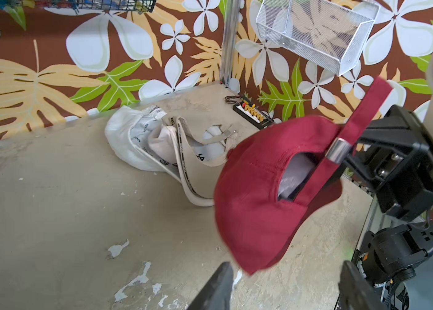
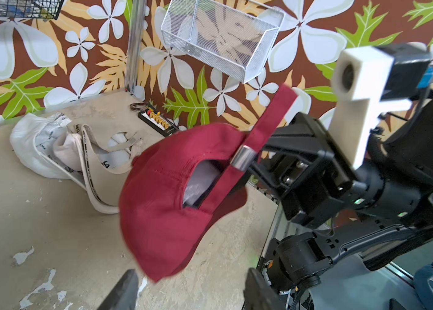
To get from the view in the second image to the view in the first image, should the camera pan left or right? left
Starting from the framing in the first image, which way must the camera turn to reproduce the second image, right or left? right
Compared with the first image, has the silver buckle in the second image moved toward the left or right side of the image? left
